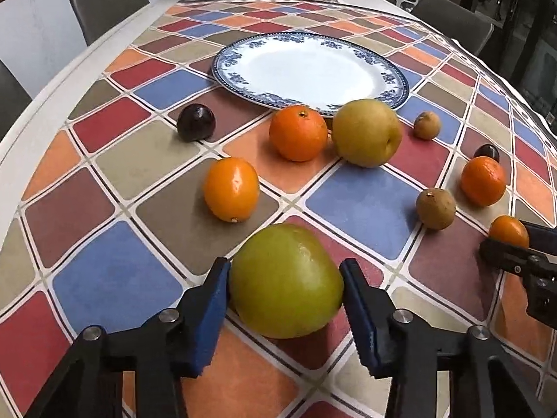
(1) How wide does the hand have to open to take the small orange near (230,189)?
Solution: Approximately 3 cm.
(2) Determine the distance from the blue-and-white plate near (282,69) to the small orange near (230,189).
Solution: I'd say 20 cm.
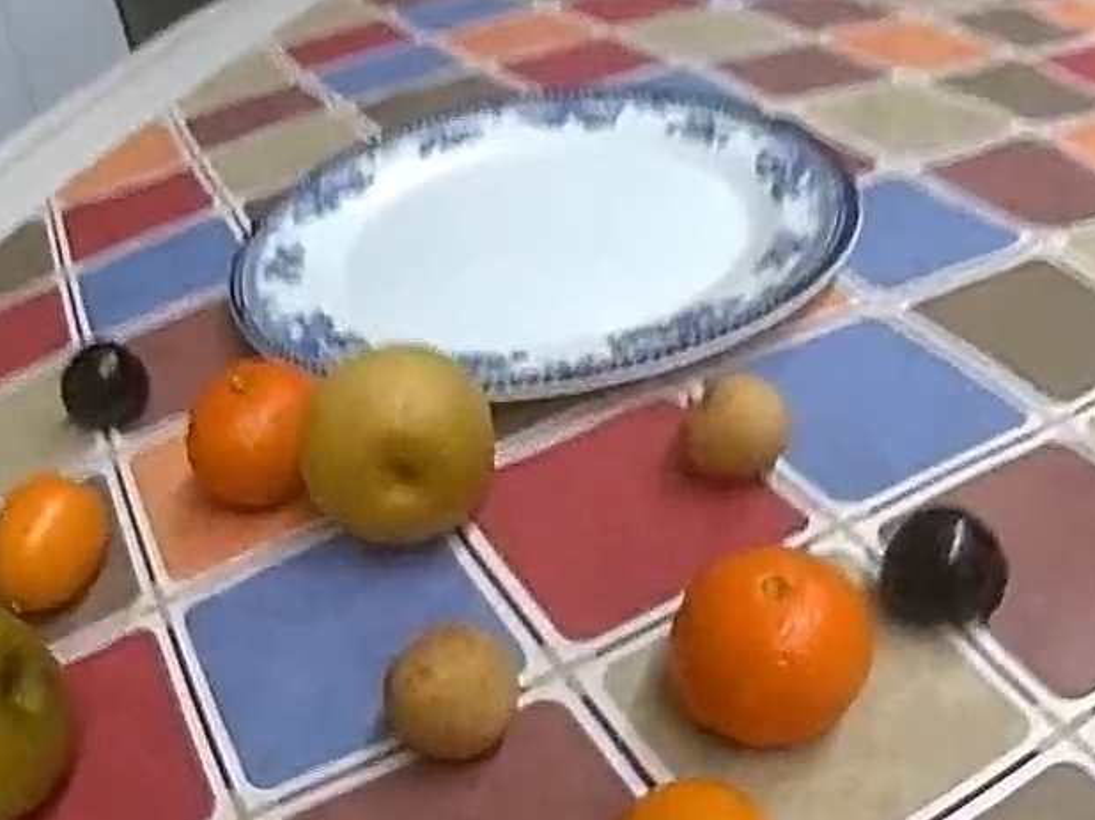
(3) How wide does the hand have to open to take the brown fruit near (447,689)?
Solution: Approximately 3 cm.
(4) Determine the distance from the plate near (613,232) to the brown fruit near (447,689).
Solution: I'd say 21 cm.
